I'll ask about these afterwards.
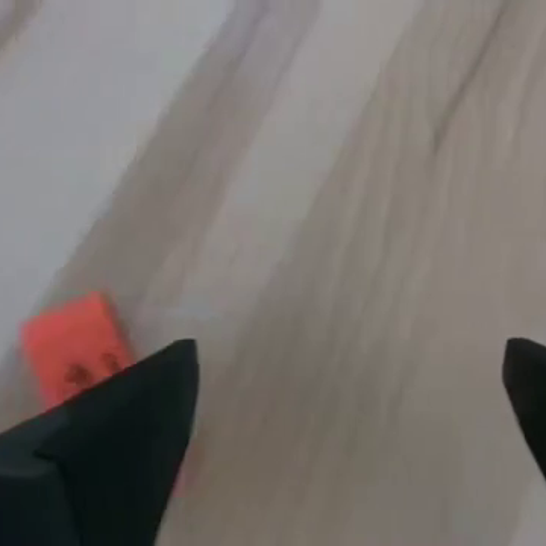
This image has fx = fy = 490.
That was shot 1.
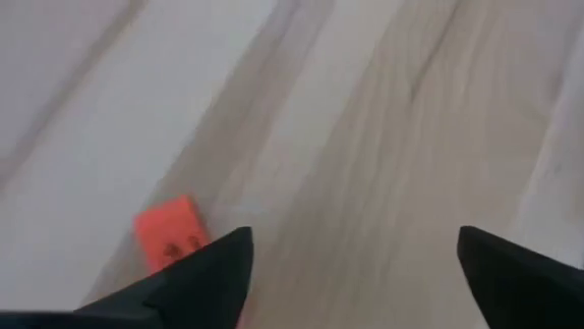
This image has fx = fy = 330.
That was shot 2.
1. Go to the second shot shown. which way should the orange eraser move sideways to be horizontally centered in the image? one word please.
right
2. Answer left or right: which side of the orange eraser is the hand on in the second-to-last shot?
right
